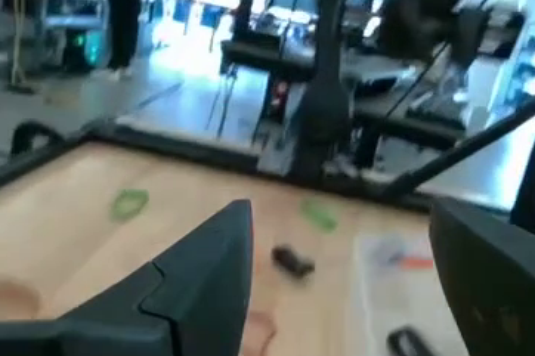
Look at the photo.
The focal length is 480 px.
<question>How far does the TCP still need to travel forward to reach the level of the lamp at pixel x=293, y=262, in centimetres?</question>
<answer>34.5 cm</answer>
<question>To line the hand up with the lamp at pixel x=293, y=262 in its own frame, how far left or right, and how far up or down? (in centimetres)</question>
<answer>Left: 1.4 cm / down: 25.9 cm</answer>
